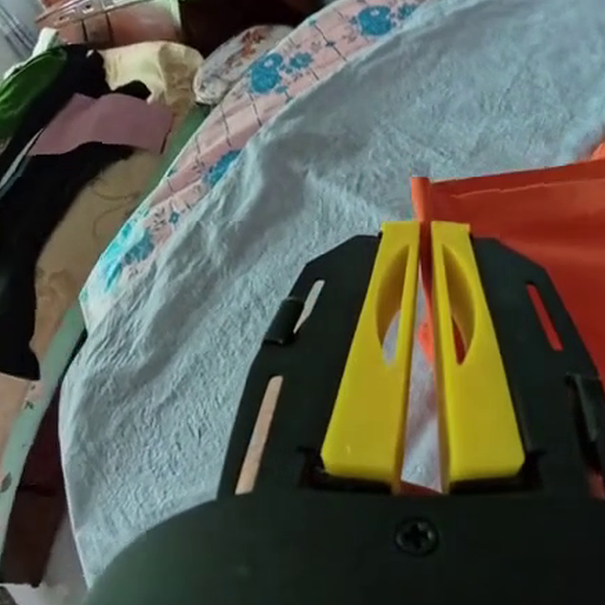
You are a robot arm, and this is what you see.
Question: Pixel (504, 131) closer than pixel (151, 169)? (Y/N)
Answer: Y

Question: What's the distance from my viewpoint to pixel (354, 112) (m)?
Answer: 0.435m

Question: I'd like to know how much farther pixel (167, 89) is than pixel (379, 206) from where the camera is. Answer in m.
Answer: 1.023m

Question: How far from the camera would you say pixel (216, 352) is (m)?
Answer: 0.400m

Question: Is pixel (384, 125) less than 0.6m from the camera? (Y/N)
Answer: Y

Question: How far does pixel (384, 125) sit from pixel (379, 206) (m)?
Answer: 0.125m

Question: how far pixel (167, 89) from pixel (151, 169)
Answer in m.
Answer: 0.323m

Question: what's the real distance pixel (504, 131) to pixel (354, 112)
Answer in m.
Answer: 0.184m

